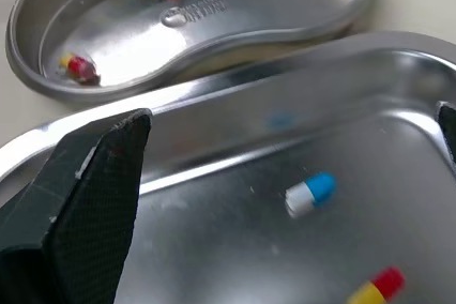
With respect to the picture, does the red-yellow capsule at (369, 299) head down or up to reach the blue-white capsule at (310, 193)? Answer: up
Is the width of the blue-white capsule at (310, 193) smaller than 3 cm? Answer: yes
